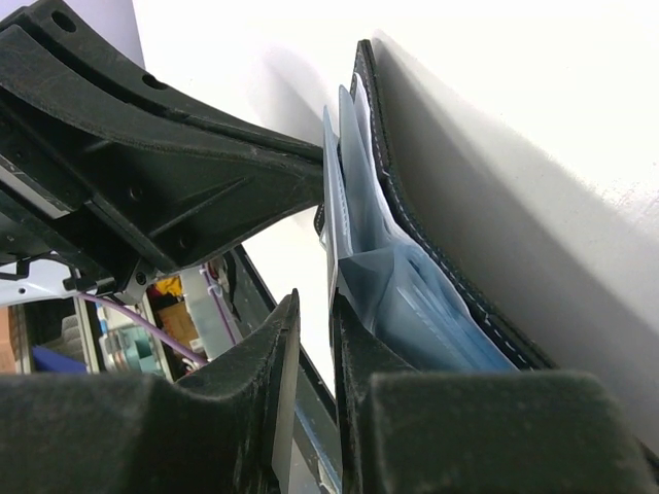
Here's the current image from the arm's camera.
What's the distance from my viewpoint to point (x=213, y=181), in cm?
~15.8 centimeters.
So how far away from us is point (x=384, y=149) in this picture, in cm?
~11.6 centimeters.
Please report the distance between the lens and point (x=97, y=358). Use cm.
~219.7 centimeters.
